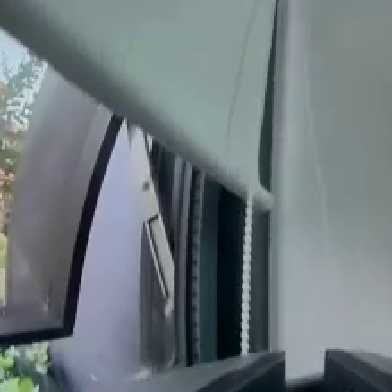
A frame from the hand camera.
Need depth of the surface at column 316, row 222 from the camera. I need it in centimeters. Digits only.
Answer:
26.9
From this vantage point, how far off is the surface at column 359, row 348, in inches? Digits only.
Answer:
8.3
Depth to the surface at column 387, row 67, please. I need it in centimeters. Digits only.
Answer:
25.2
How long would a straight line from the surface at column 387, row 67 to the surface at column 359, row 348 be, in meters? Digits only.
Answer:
0.327
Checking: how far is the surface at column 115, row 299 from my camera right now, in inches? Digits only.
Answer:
14.9
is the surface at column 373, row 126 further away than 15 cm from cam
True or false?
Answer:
True.
